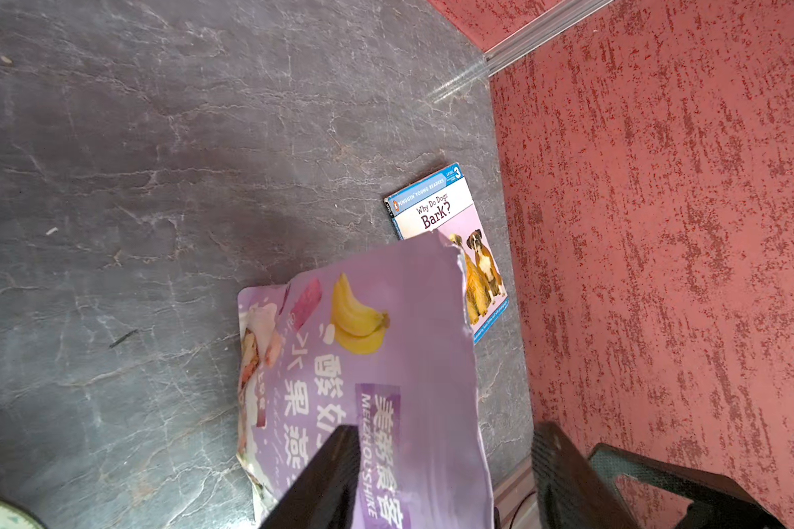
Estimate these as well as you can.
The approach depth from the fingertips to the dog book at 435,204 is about 377 mm.
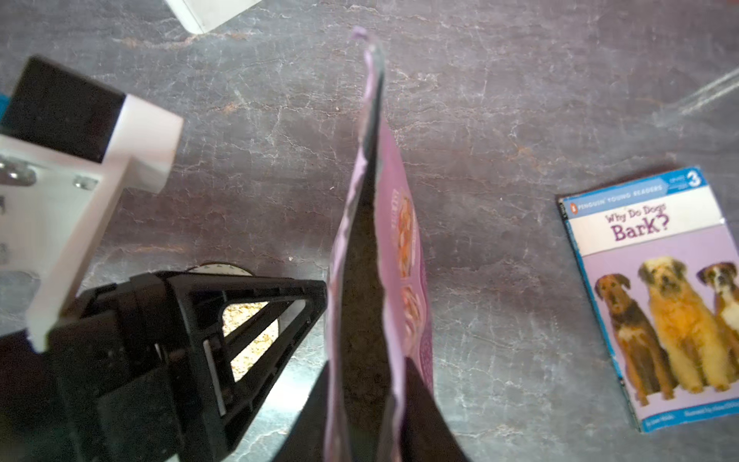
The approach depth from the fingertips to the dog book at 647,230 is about 193 mm.
